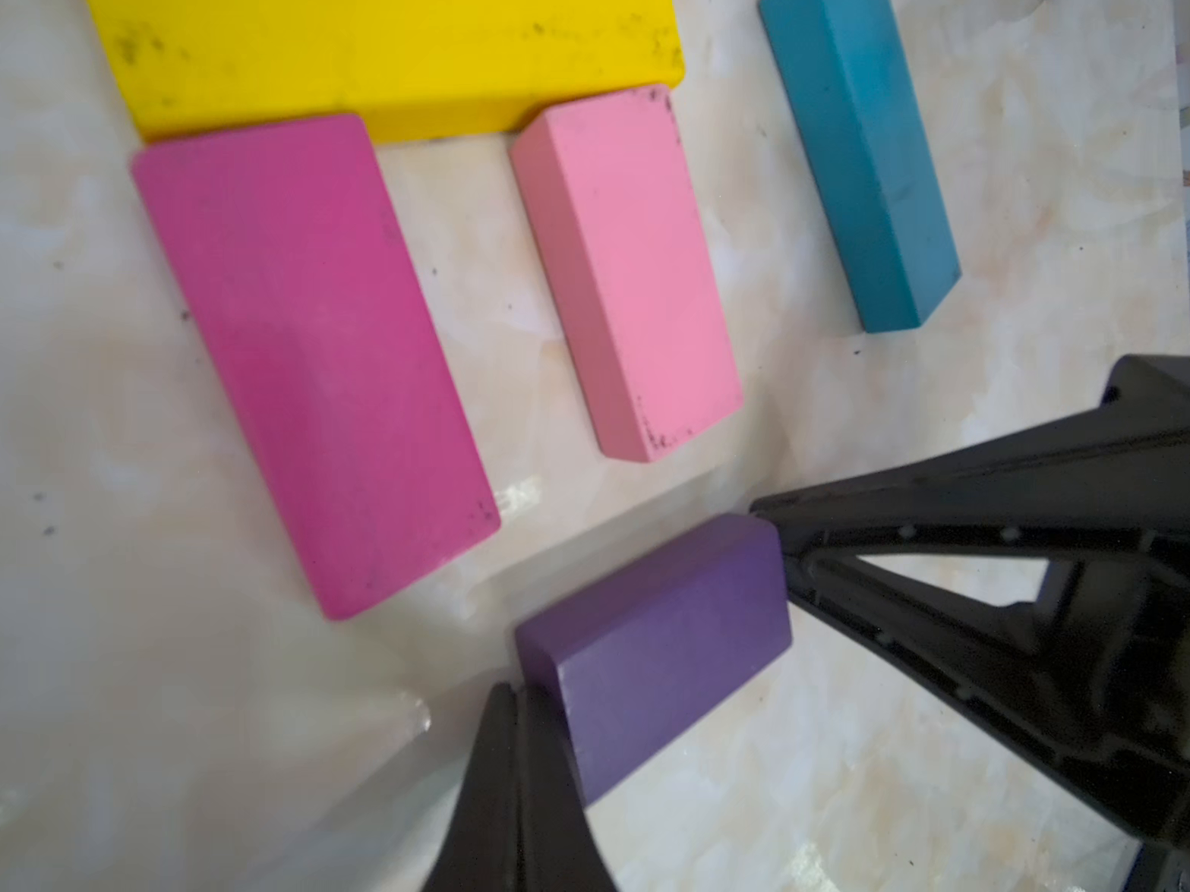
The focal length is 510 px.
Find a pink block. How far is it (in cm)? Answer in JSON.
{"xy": [626, 272], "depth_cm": 8.9}
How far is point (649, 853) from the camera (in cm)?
11.5
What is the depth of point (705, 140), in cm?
11.7
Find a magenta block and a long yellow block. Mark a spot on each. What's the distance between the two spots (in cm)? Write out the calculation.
Magenta block: at (309, 359), depth ≈ 6.6 cm
Long yellow block: at (380, 51), depth ≈ 6.8 cm
Offset in the image plane ≈ 4.0 cm
Depth offset = 6.8 - 6.6 = 0.2 cm
Distance = √(offset in the image plane² + depth offset²) = √(4.0² + 0.2²) = 4.0 cm
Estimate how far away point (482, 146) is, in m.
0.09
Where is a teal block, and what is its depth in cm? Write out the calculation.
Position in the image: (854, 147)
Opposite edges: (809, 165), (925, 133)
Apparent size = √((925 - 809)² + (165 - 133)²) = 120 px
Physical size ≈ 3.1 cm
Depth = focal length × physical size / apparent size = 510 × 3.1 / 120 = 13.2 cm
